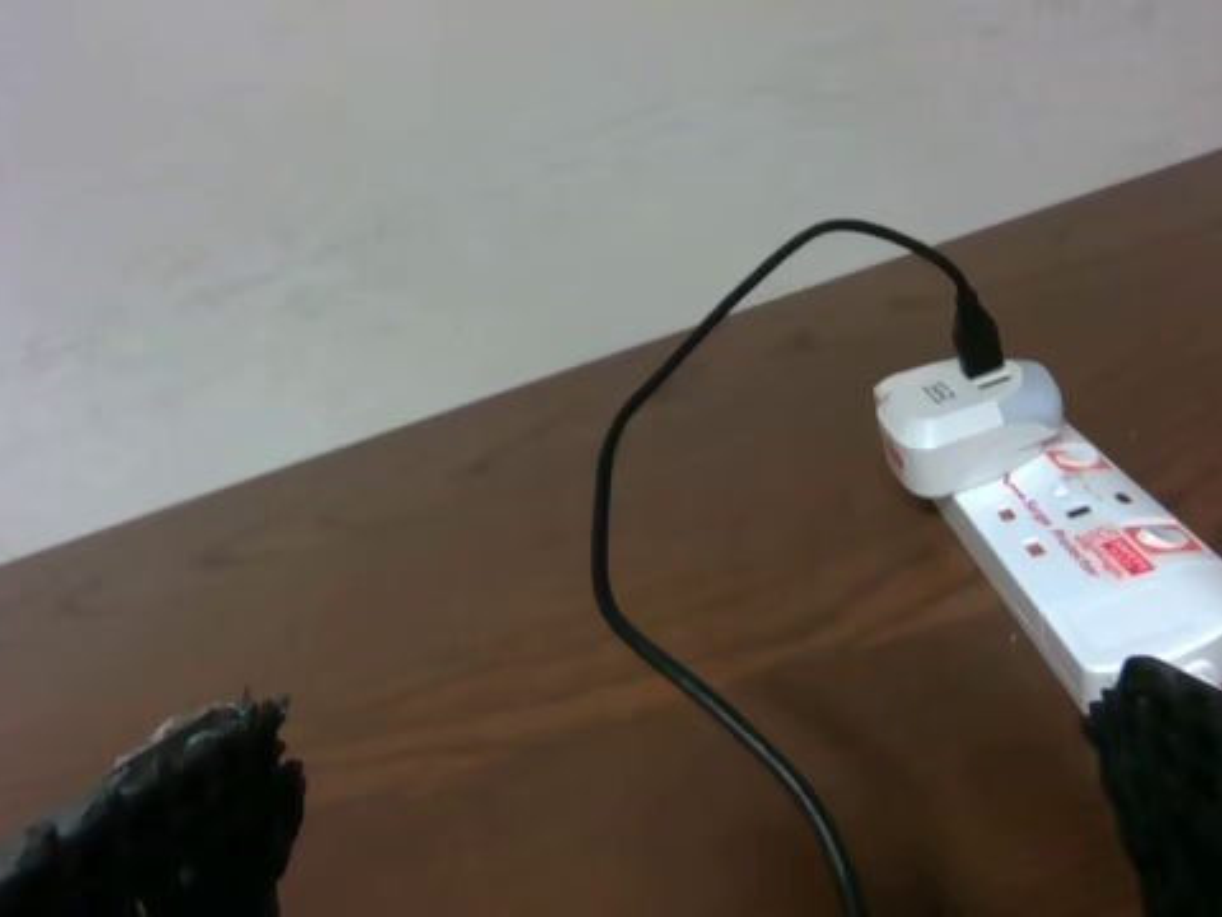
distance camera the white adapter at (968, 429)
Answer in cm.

32.1

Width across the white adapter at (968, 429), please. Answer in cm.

6.9

